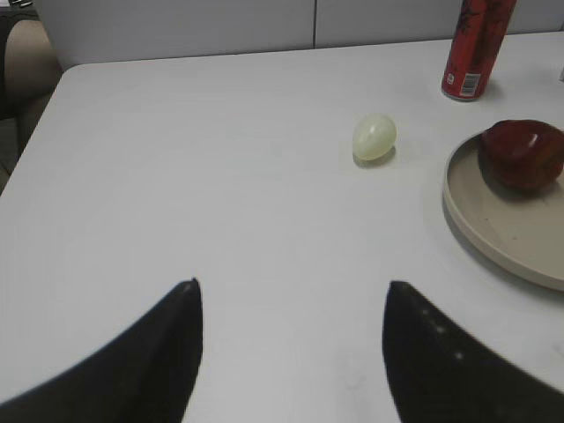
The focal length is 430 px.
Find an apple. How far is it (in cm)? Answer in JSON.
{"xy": [522, 154], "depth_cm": 38.3}
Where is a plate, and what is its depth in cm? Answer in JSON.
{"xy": [493, 233], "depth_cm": 39.2}
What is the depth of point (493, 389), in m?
0.07
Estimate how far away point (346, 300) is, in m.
0.36
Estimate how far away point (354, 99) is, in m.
0.56
